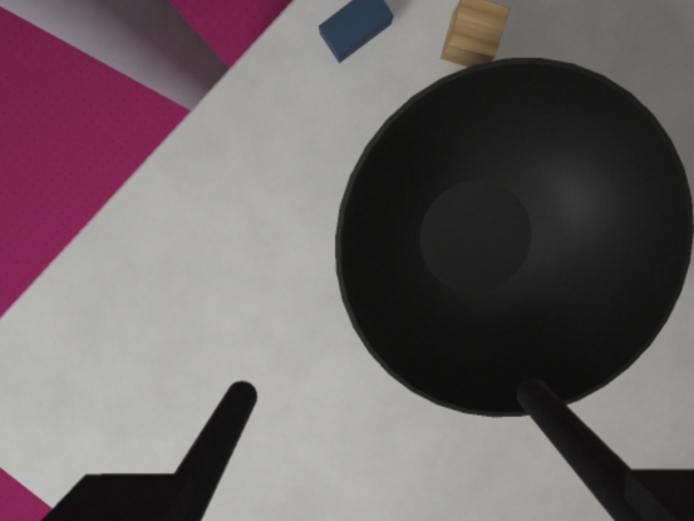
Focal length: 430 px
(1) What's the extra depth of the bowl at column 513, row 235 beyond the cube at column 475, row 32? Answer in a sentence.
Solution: My estimate is 4.3 cm.
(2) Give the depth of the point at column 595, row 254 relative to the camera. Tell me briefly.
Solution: 28.7 cm or so.
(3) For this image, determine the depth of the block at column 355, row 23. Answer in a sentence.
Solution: The block at column 355, row 23 sits about 27.6 cm away.
